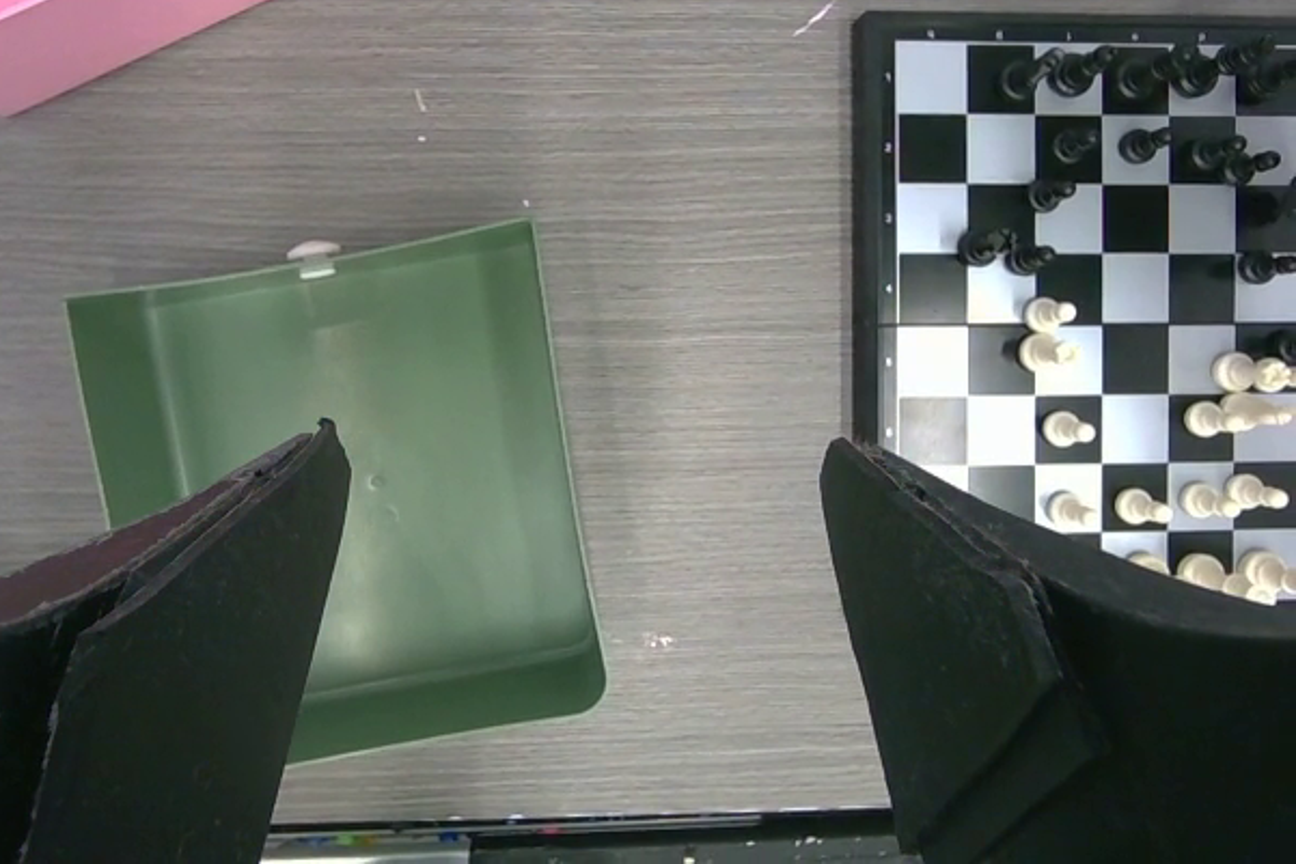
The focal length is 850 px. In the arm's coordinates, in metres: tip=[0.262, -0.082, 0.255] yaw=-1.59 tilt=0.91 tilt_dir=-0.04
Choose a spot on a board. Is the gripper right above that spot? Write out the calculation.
Board: pixel (1150, 233)
Going straight down, the gripper lands at: (574, 406)
Error right in the image ~ 0.263 m
Error up in the image ~ 0.080 m
Image right, in the arm's axes = (cos(yaw), sin(yaw)) = (cos(-1.59), sin(-1.59)) = (-0.019, -1.000)
Image up, in the arm's axes = (-sin(yaw), cos(yaw)) = (1.000, -0.019)
Move = error right * image right + error up * image up = 0.263 * (-0.019, -1.000) + 0.080 * (1.000, -0.019) = (0.075, -0.265) m
New position = tip + move = (0.262, -0.082) + (0.075, -0.265) = (0.337, -0.347) m
Length of the move = sqrt(0.075**2 + (-0.265)**2) = 0.275 m
Lined up (within 0.02 m)? 0.275 >= 0.02, so no
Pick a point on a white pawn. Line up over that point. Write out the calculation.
White pawn: pixel (1064, 432)
Going straight down, the gripper lands at: (574, 406)
Error right in the image ~ 0.220 m
Error up in the image ~ -0.011 m
Image right, in the arm's axes = (cos(yaw), sin(yaw)) = (cos(-1.59), sin(-1.59)) = (-0.019, -1.000)
Image up, in the arm's axes = (-sin(yaw), cos(yaw)) = (1.000, -0.019)
Move = error right * image right + error up * image up = 0.220 * (-0.019, -1.000) + (-0.011) * (1.000, -0.019) = (-0.015, -0.220) m
New position = tip + move = (0.262, -0.082) + (-0.015, -0.220) = (0.247, -0.302) m
Length of the move = sqrt((-0.015)**2 + (-0.220)**2) = 0.221 m
Lined up already (within 0.02 m)? 0.221 >= 0.02, so no
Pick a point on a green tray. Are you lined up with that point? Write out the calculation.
Green tray: pixel (460, 621)
Going straight down, the gripper lands at: (574, 406)
Error right in the image ~ -0.051 m
Error up in the image ~ -0.099 m
Image right, in the arm's axes = (cos(yaw), sin(yaw)) = (cos(-1.59), sin(-1.59)) = (-0.019, -1.000)
Image up, in the arm's axes = (-sin(yaw), cos(yaw)) = (1.000, -0.019)
Move = error right * image right + error up * image up = -0.051 * (-0.019, -1.000) + (-0.099) * (1.000, -0.019) = (-0.098, 0.053) m
New position = tip + move = (0.262, -0.082) + (-0.098, 0.053) = (0.164, -0.029) m
Length of the move = sqrt((-0.098)**2 + 0.053**2) = 0.111 m
Lined up (within 0.02 m)? 0.111 >= 0.02, so no
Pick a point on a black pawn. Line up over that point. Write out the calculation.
Black pawn: pixel (1139, 143)
Going straight down, the gripper lands at: (574, 406)
Error right in the image ~ 0.251 m
Error up in the image ~ 0.118 m
Image right, in the arm's axes = (cos(yaw), sin(yaw)) = (cos(-1.59), sin(-1.59)) = (-0.019, -1.000)
Image up, in the arm's axes = (-sin(yaw), cos(yaw)) = (1.000, -0.019)
Move = error right * image right + error up * image up = 0.251 * (-0.019, -1.000) + 0.118 * (1.000, -0.019) = (0.113, -0.253) m
New position = tip + move = (0.262, -0.082) + (0.113, -0.253) = (0.375, -0.335) m
Length of the move = sqrt(0.113**2 + (-0.253)**2) = 0.277 m
Lined up already (within 0.02 m)? 0.277 >= 0.02, so no
